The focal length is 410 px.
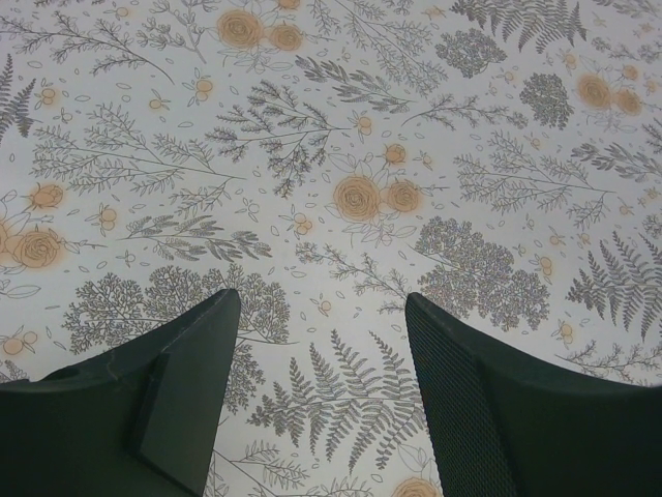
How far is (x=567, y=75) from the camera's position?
411 mm

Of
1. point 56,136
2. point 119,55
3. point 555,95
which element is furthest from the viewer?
point 555,95

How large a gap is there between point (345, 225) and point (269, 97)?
12.7 centimetres

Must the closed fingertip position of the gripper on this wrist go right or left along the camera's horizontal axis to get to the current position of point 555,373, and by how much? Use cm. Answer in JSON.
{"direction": "right", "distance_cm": 4.6}

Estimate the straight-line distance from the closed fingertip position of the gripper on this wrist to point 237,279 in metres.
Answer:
0.167

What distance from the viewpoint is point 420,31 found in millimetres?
388

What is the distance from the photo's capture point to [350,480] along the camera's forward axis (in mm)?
287

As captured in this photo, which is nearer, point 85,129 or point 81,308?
point 81,308

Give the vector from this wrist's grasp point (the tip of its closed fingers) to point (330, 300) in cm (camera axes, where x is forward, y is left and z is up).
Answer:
(16.4, -0.7, -1.9)

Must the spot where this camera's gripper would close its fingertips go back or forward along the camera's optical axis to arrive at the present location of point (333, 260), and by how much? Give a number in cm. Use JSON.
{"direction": "forward", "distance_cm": 17.2}

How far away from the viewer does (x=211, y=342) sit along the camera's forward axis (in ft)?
0.379

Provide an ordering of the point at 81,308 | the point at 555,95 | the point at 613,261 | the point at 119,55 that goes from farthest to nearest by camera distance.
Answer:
1. the point at 555,95
2. the point at 613,261
3. the point at 119,55
4. the point at 81,308

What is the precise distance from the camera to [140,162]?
310mm

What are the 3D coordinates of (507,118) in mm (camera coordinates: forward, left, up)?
(384, -176, 127)

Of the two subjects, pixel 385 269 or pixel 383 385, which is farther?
pixel 385 269

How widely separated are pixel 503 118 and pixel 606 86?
0.136 meters

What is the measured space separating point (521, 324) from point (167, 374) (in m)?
0.326

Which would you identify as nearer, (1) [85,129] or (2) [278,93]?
(1) [85,129]

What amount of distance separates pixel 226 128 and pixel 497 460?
31.2 cm

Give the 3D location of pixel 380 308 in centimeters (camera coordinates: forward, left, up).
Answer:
(31.9, -4.5, -4.4)

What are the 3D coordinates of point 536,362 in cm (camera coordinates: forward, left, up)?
(8.4, -4.4, -2.3)

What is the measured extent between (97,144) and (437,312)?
29.7 centimetres

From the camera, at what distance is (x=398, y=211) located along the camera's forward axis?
34.1 centimetres

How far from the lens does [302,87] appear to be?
0.350 m

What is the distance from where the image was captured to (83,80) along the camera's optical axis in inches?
12.45

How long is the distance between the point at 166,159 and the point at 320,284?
0.154 meters

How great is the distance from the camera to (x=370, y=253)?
32.8 centimetres
